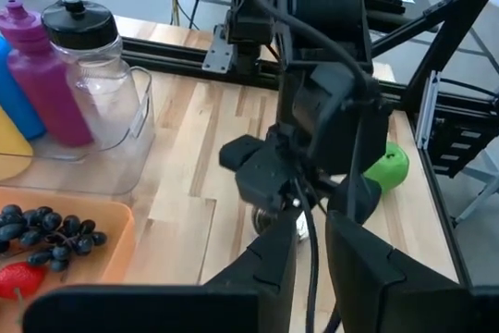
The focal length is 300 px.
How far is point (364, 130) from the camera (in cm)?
22.4
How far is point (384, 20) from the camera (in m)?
0.809
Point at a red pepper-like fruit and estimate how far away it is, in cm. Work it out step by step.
Position in the image: (18, 278)
Endpoints: (15, 299), (22, 262)
Span in pixels = √((22 − 15)² + (299 − 262)²) = 38 px
Actual span ≈ 3.8 cm
Distance = focal length × actual span / span in pixels = 300 × 3.8 / 38 = 30.0 cm
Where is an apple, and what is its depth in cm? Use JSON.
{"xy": [388, 171], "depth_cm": 45.9}
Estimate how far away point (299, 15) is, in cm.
23.8
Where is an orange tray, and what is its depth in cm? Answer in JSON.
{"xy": [91, 266], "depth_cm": 35.9}
